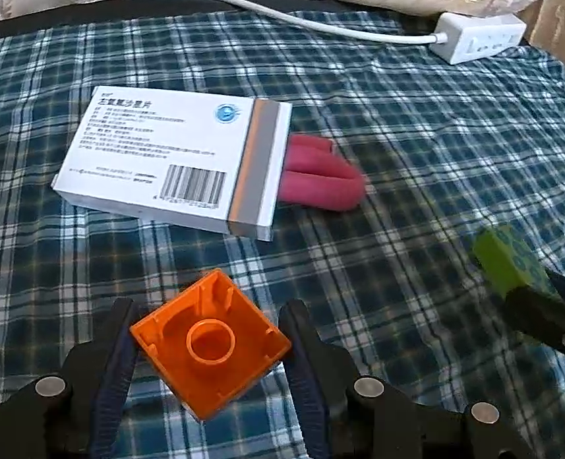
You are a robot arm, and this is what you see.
### How far away does the surface at <8, 214> sit from the point where this was shot? No need to be exact.
17 cm.

### How far away does the surface at <48, 337> sit from the point where this was shot? No need to be exact.
14 cm.

### How far away does the surface at <37, 53> sit from the point where this was shot? No need to be exact.
25 cm.

### How far away does the surface at <426, 363> sit from the point where this was shot? No need to be exact.
17 cm.

### How far away does the surface at <386, 133> sit from the point where this was shot? No need to be exact.
26 cm.

